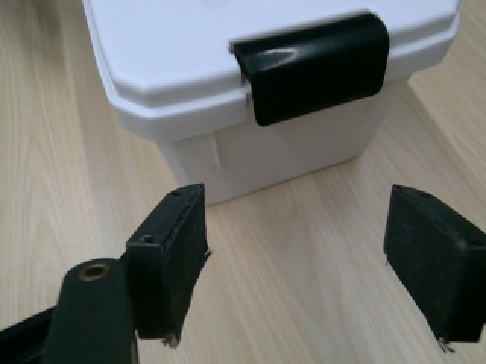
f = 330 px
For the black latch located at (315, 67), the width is 3.5 cm.
